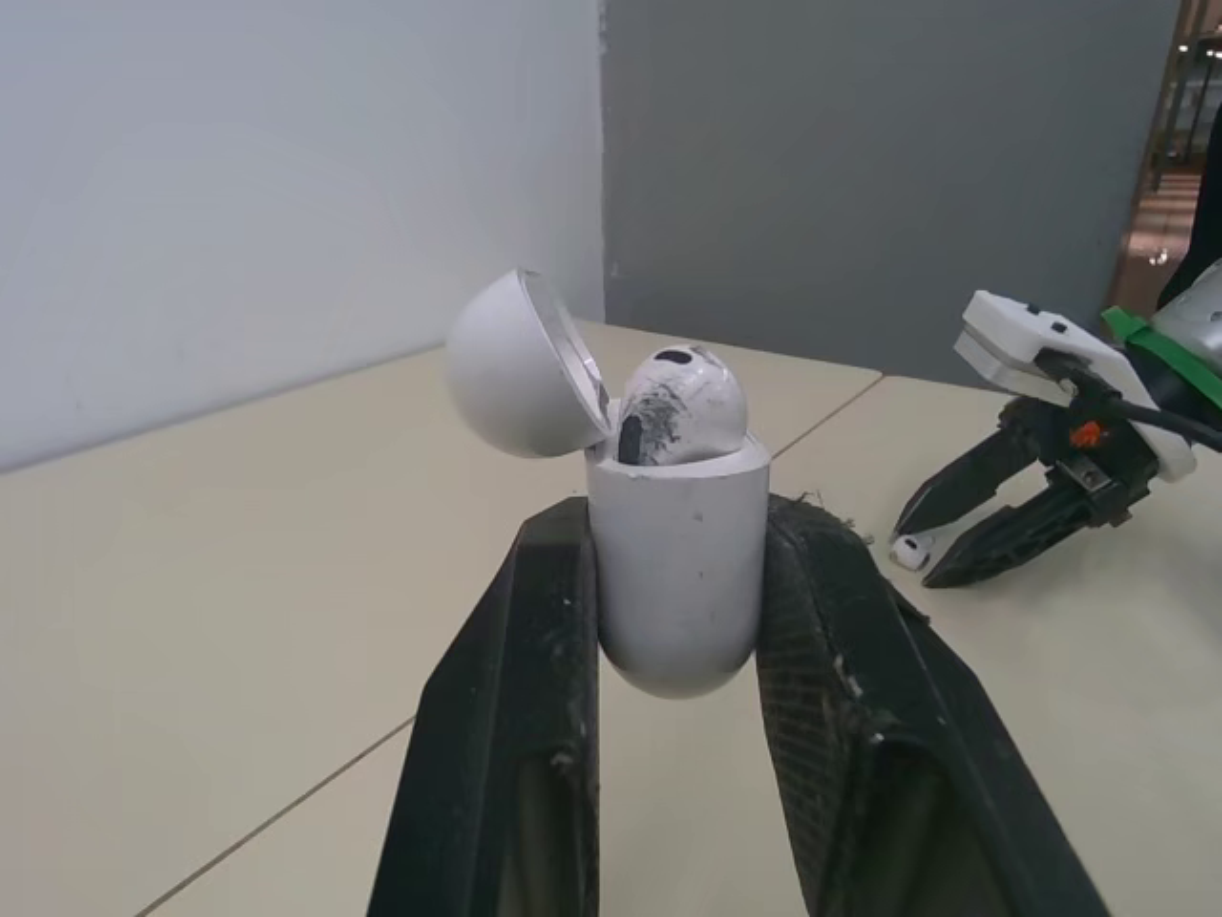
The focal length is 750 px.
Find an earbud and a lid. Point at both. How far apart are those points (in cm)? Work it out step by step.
Earbud: at (684, 402), depth ≈ 7.6 cm
Lid: at (524, 381), depth ≈ 7.3 cm
Gap across the image ≈ 1.6 cm
Depth gap = 7.6 − 7.3 = 0.3 cm
Total distance = √(gap across the image² + depth gap²) = √(1.6² + 0.3²) = 1.6 cm
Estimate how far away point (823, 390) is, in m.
0.564
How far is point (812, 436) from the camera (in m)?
0.485
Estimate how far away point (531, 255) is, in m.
0.789
